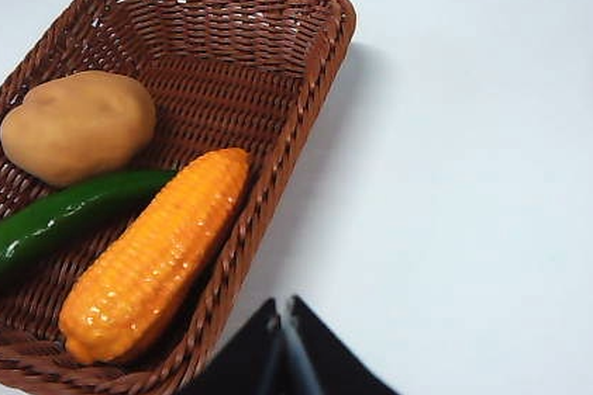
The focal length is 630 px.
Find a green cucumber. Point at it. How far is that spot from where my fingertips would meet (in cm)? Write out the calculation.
Where the fingertips would meet: pixel (289, 344), depth: about 12.3 cm
Green cucumber: pixel (48, 225), depth: about 34.9 cm
Ahead = object depth - fingertip depth = 34.9 - 12.3 = 22.6 cm
Right of the fingertips: about -13.0 cm
Down from the fingertips: about -1.1 cm
Total distance = sqrt(ahead^2 + right^2 + down^2) = sqrt(22.6^2 + (-13.0)^2 + (-1.1)^2) = 26.1 cm
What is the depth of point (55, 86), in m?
0.371
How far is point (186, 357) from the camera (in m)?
0.272
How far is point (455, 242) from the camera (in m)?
0.373
